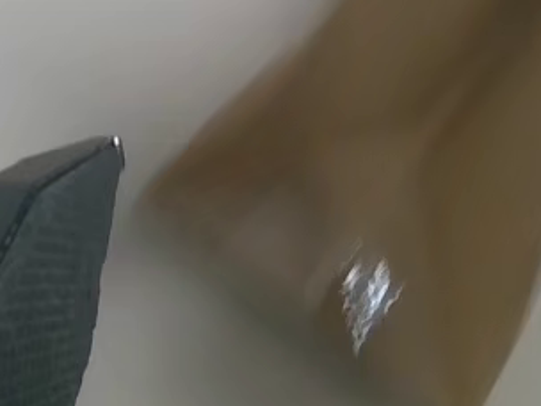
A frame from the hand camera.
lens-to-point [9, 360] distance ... 2.7 in
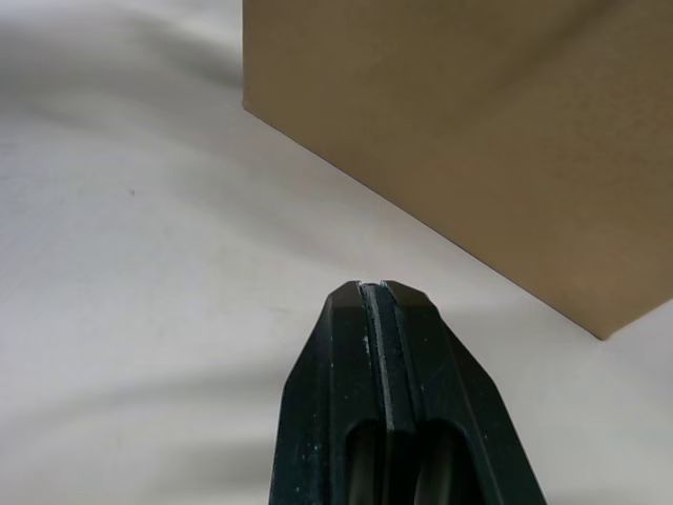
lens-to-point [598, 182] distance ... 5.0 in
